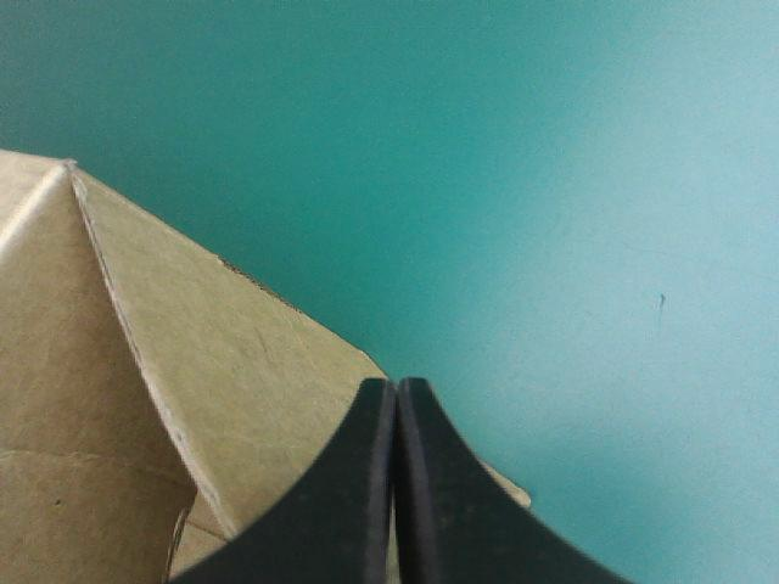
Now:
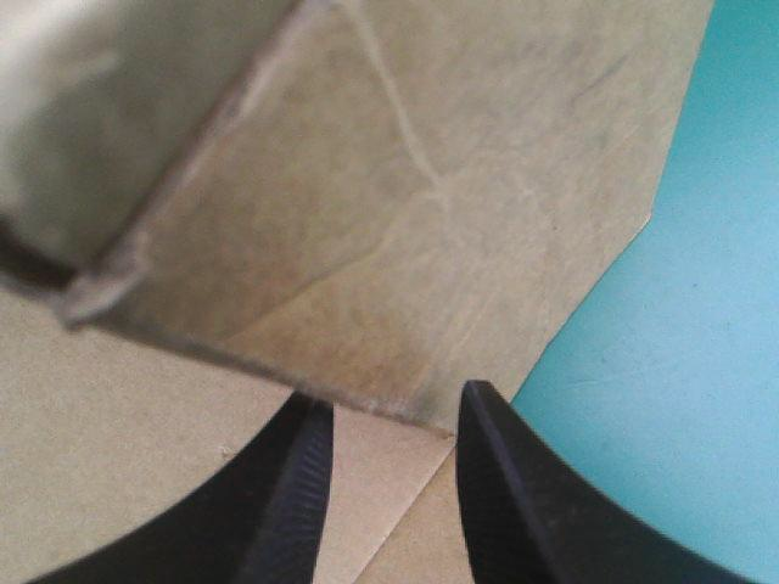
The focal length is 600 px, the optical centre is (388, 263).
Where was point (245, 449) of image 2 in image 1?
on the gripper
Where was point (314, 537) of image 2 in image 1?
on the gripper
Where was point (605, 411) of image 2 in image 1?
hidden
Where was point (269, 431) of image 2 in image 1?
on the gripper
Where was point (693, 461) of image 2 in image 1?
[495, 439]
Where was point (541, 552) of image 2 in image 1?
on the gripper
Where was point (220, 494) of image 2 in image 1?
on the gripper
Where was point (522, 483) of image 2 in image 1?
on the gripper
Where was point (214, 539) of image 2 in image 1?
on the gripper
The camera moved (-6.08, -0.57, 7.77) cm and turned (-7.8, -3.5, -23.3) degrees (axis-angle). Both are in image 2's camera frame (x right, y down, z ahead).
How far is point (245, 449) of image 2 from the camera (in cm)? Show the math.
In image 1: it moves with the camera, so can't triangulate
Depth: about 9.0 cm
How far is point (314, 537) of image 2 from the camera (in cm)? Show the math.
In image 1: it moves with the camera, so can't triangulate
Depth: about 10.3 cm
